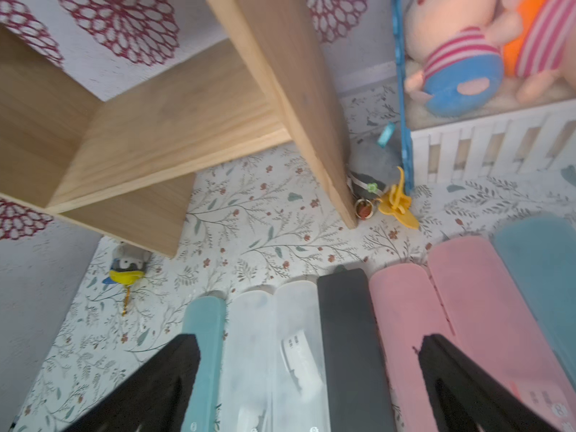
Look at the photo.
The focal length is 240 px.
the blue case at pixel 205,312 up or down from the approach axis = down
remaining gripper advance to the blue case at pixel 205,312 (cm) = 23
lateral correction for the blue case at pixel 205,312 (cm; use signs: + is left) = 18
